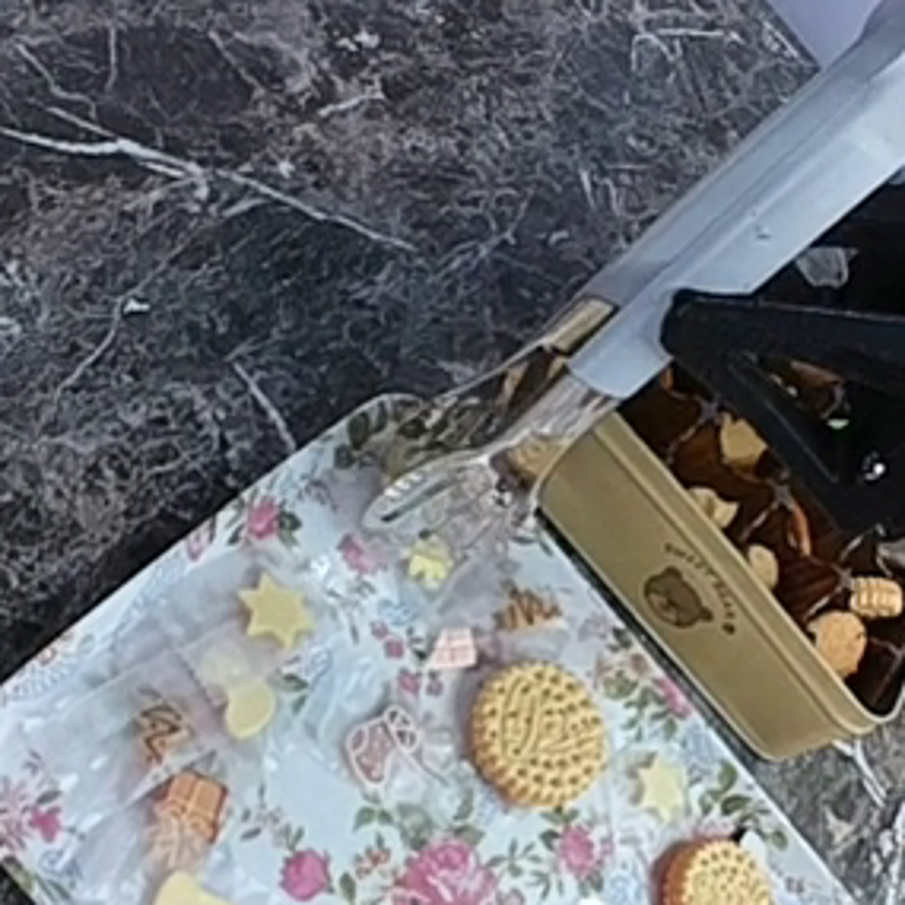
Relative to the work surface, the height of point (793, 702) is 32 mm.
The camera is 292 mm above the work surface.
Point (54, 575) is 0 mm above the work surface.
